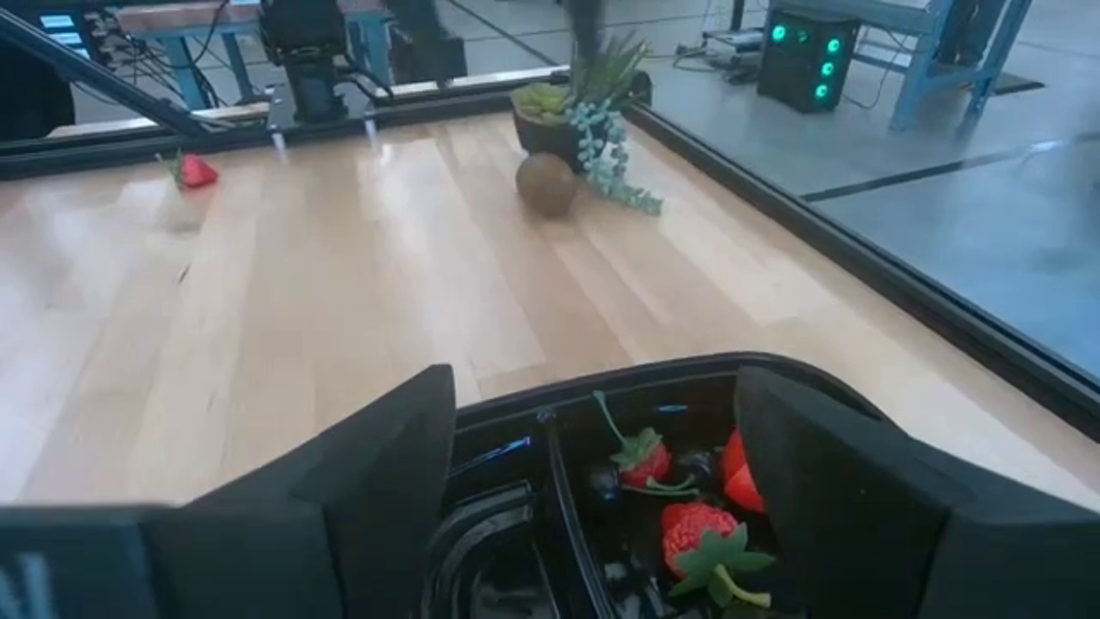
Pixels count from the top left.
The strawberry at (705, 540) and the brown round fruit at (543, 174) sit about 34.2 cm from each other.
The picture puts the strawberry at (705, 540) at a depth of 21.8 cm.
In reality, the brown round fruit is 5.3 cm wide.
The z-distance from the camera to the brown round fruit is 48.3 cm.
